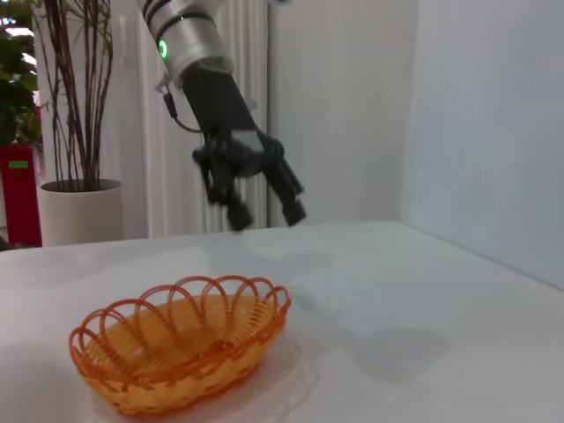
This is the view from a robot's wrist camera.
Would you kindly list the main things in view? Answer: Robot arm, basket, white tabletop, potted plant, pale walls
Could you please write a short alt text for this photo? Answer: A robot arm reaches over a white surface near an orange woven basket, with a potted plant in the background.
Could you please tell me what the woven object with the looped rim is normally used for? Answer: It is normally used for holding or serving things such as fruit or bread.
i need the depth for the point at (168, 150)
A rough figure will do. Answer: 1.78m
